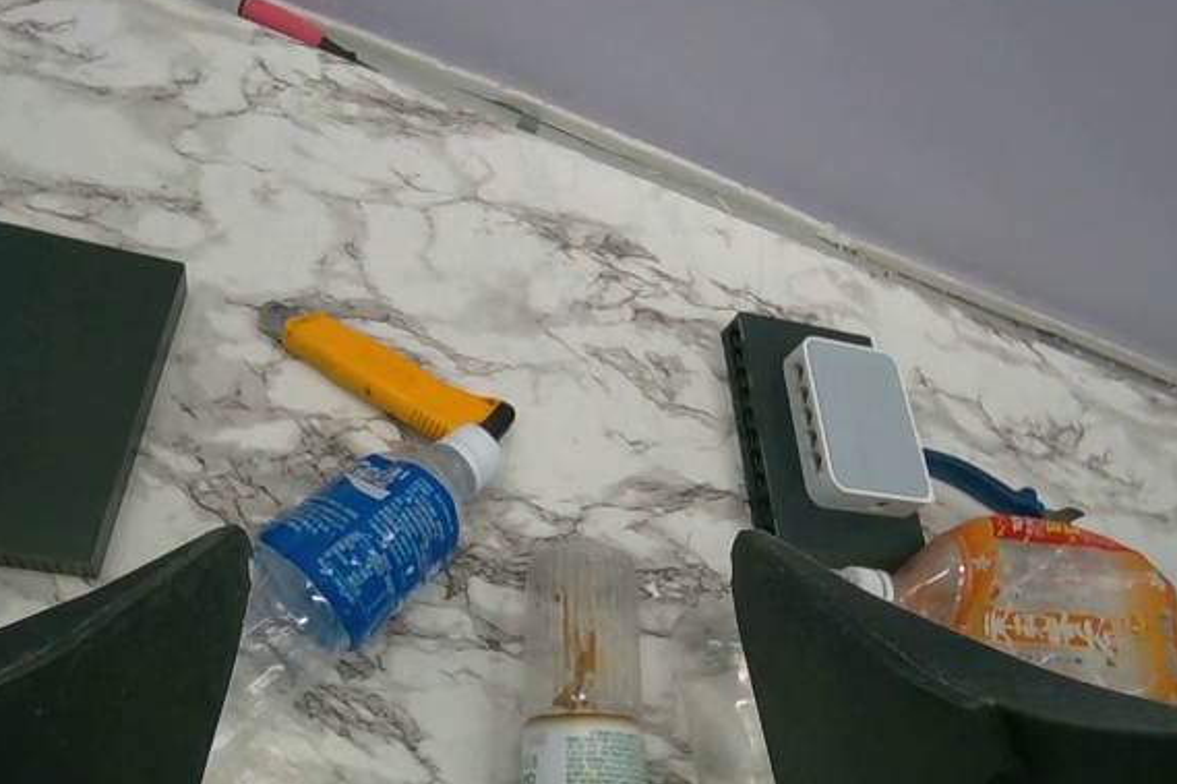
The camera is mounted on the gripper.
Input: Suppose I mirror this picture across its horizontal axis. Would the orange-labelled bottle at (1047,602) then appear on the right or left?
Output: Right
Input: If x-coordinates increased from the right edge toward the left edge, would the orange-labelled bottle at (1047,602) have a higher x-coordinate than the brown bottle at (582,770)?
Output: No
